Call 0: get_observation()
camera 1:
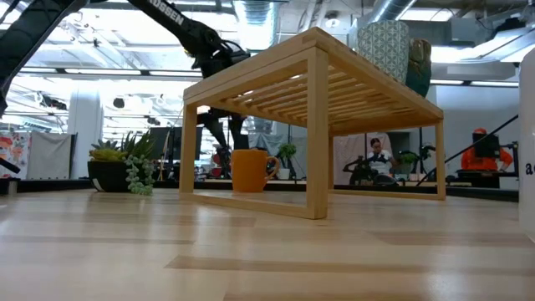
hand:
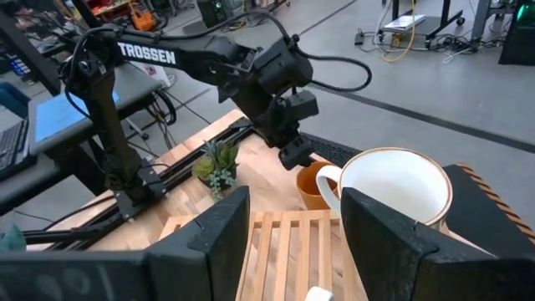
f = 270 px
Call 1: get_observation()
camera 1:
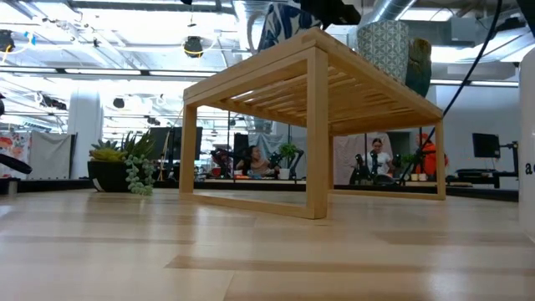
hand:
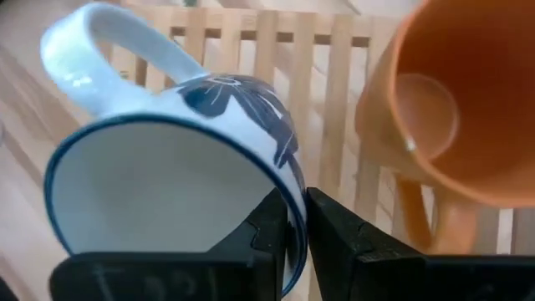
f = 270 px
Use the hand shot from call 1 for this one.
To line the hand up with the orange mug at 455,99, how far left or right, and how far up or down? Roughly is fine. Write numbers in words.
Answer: right by five inches, then up by one inch
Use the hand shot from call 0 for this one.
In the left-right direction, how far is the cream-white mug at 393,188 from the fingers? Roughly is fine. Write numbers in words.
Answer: right by four inches
